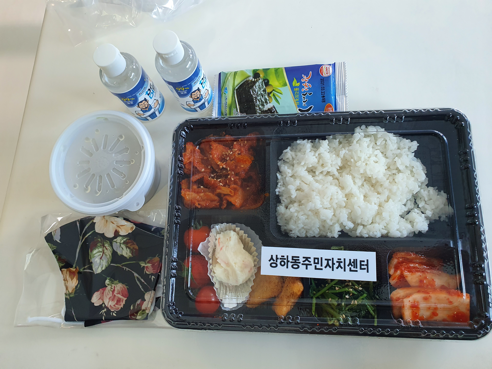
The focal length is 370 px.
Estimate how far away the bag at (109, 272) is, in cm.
38.7
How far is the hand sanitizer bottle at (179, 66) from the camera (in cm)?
37.2
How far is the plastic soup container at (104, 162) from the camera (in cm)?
38.6
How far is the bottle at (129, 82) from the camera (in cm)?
37.7
